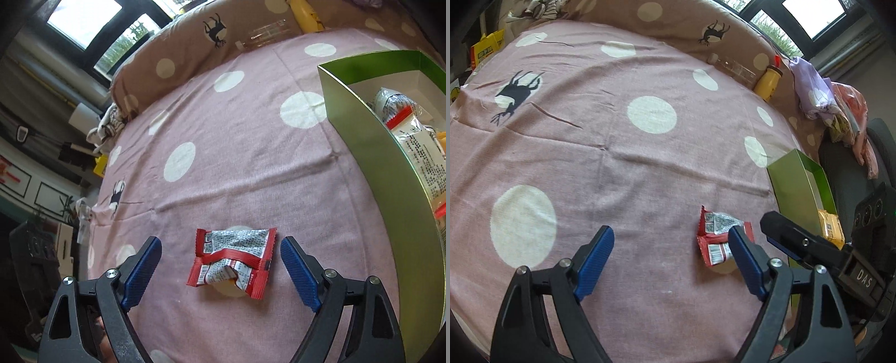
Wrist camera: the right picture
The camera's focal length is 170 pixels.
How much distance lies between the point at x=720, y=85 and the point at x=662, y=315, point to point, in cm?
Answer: 42.7cm
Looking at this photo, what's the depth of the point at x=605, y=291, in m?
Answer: 0.106m
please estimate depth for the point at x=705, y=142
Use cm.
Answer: 23.0cm
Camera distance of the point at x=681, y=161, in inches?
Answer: 7.7in
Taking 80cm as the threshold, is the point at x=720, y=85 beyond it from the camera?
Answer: nope
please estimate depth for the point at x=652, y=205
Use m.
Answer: 0.158m
